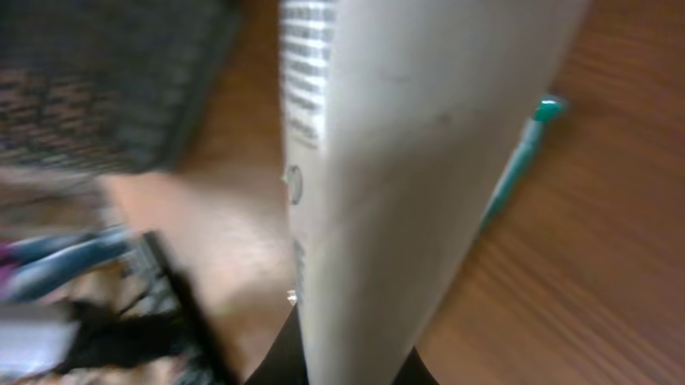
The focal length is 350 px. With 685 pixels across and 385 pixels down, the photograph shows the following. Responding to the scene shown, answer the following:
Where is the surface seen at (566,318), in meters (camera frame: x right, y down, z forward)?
(0.172, 0.096, 0.260)

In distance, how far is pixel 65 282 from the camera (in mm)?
1386

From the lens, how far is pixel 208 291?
50.1cm

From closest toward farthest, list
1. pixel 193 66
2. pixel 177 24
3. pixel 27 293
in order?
pixel 177 24, pixel 193 66, pixel 27 293

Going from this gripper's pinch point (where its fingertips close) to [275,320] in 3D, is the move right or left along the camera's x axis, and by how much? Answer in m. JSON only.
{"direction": "left", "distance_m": 0.077}

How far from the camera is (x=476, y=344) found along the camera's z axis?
0.29 m

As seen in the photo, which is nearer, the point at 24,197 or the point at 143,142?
the point at 143,142

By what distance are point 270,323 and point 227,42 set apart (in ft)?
1.44

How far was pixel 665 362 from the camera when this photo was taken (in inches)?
8.98

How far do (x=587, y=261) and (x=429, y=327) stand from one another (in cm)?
13.9

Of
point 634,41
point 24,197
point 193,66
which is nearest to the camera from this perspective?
point 634,41

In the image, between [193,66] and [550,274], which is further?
[193,66]

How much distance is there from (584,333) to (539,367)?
0.140ft

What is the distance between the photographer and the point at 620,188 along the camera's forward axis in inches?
9.98

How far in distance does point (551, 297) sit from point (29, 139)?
0.61 meters

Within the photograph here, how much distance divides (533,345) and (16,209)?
2.33 metres

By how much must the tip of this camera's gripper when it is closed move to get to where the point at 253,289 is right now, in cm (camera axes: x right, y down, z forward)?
(-11.2, 9.2, 35.5)

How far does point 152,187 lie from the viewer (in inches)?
24.88

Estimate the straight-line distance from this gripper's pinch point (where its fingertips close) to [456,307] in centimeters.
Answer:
24.5

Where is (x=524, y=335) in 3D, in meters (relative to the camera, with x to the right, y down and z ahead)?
(0.148, 0.115, 0.274)

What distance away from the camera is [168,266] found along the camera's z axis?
55.3cm

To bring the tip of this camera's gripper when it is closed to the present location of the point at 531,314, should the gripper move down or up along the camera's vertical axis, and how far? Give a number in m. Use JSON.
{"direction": "down", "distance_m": 0.063}

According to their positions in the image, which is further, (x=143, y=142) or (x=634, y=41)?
(x=143, y=142)

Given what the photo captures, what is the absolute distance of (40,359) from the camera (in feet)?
1.18

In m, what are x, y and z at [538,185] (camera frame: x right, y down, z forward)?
(0.164, -0.005, 0.284)

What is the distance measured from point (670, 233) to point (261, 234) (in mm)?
396

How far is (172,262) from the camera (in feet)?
1.84
